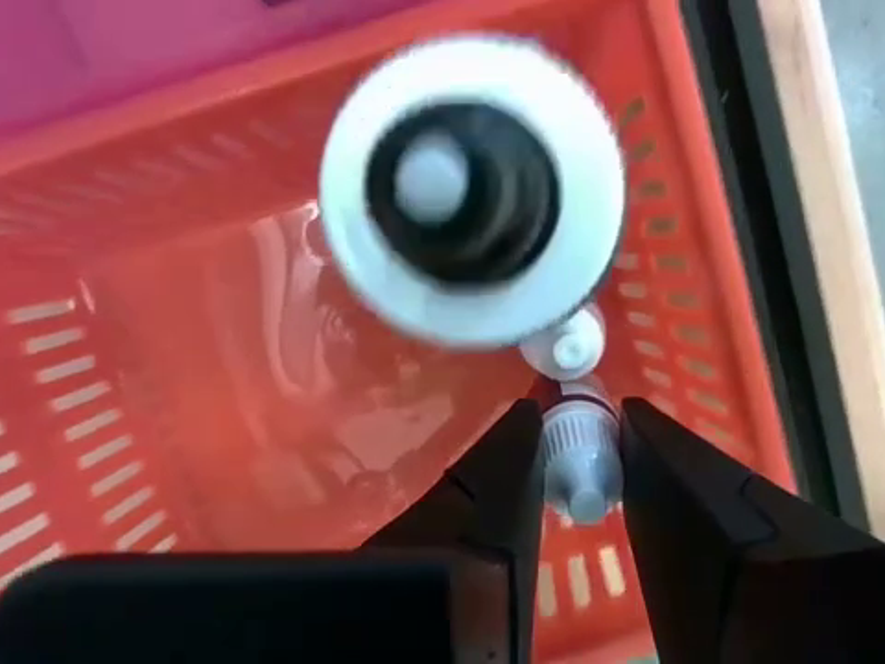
From where this photo was taken, how far away is the white-capped bottle @ 581,454?
=> 4 in
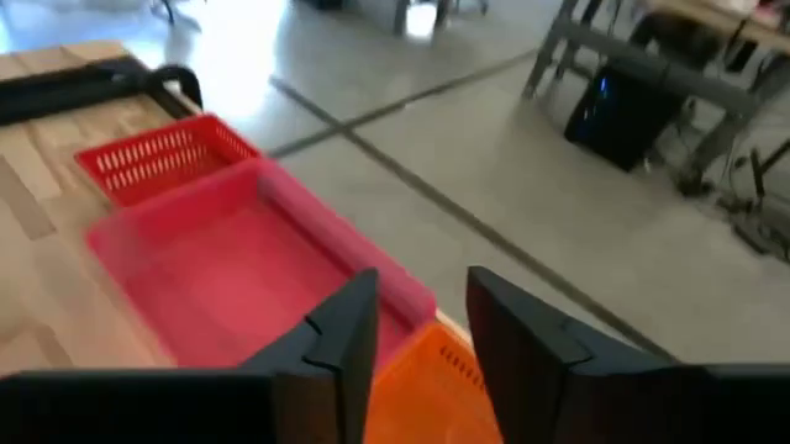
From where this photo was taken, how far away is the orange bin @ 425,369?
=> 14 in
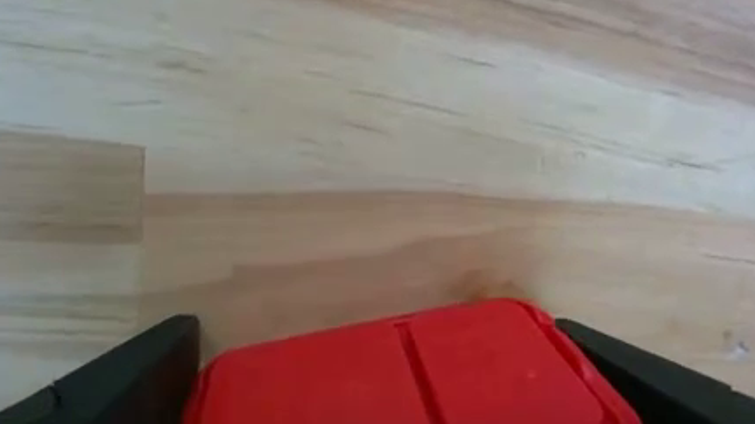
From where this photo was taken, how far away is the red-lidded container @ 403,410?
=> 3 in
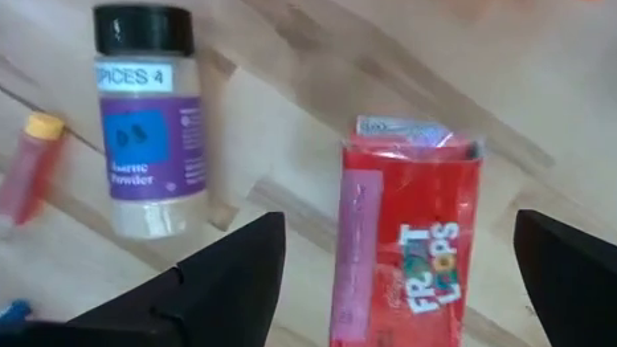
From where this photo was taken, how far away is the small red tube?
=> 9 in
